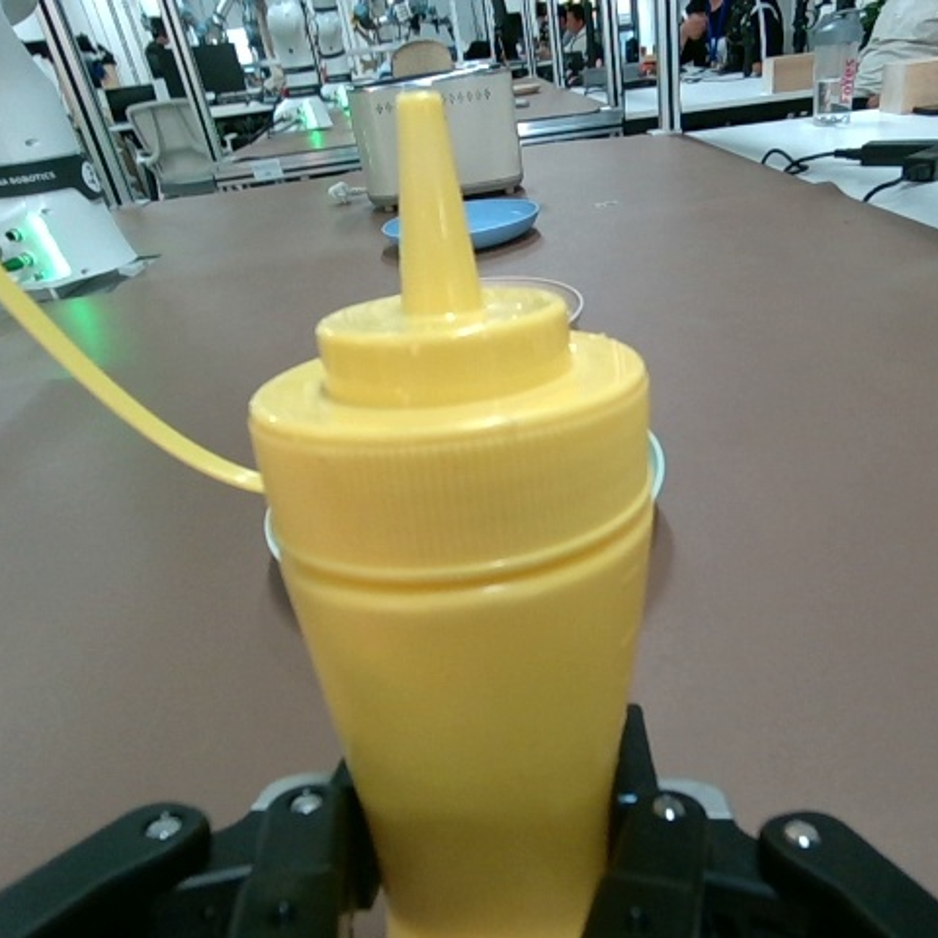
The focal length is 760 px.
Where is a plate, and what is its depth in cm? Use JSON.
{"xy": [503, 225], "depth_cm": 87.4}
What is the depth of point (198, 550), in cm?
39.8
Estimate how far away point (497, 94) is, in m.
1.119
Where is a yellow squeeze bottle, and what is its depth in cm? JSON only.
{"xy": [454, 458], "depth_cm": 9.1}
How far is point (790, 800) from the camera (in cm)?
23.5
